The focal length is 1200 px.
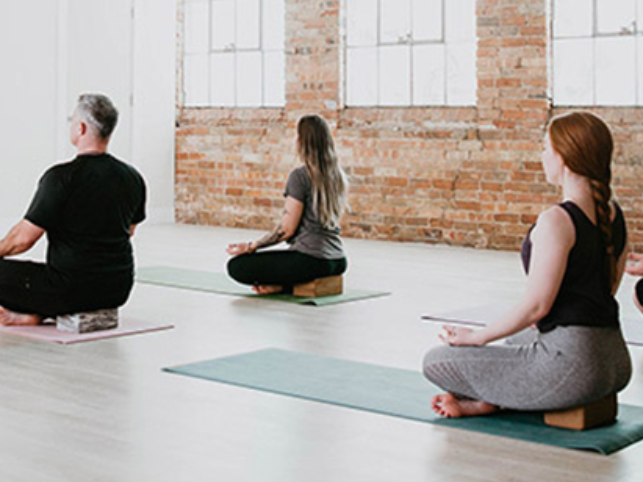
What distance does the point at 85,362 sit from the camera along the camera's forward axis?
4690mm

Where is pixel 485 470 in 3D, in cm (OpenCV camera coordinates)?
(44, 62, 332)

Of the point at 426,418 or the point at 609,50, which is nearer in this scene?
the point at 426,418

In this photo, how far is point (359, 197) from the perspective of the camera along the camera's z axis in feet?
33.4

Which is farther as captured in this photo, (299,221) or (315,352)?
(299,221)

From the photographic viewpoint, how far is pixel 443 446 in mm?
3557

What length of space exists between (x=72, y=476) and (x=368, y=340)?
2345mm

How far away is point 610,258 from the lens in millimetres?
3646

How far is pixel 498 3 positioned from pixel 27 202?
4232mm

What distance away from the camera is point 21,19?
1009 centimetres

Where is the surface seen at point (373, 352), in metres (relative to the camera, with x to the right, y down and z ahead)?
(0.21, 0.46, 5.04)

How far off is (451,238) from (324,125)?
353 cm

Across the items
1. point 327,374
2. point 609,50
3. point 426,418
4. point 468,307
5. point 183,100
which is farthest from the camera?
point 183,100

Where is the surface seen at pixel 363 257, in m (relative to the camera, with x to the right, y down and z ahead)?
(0.30, 0.12, 8.72)

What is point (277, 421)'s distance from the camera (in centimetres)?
384

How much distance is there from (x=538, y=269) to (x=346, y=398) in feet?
3.11

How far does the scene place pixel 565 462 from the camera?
3.41 meters

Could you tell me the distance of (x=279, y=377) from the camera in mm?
4476

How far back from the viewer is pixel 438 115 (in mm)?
9691

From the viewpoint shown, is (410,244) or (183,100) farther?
(183,100)

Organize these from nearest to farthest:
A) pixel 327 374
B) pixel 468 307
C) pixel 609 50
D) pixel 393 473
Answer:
1. pixel 393 473
2. pixel 327 374
3. pixel 468 307
4. pixel 609 50

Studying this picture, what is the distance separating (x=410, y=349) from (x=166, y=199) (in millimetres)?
6607

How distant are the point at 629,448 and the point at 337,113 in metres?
6.91
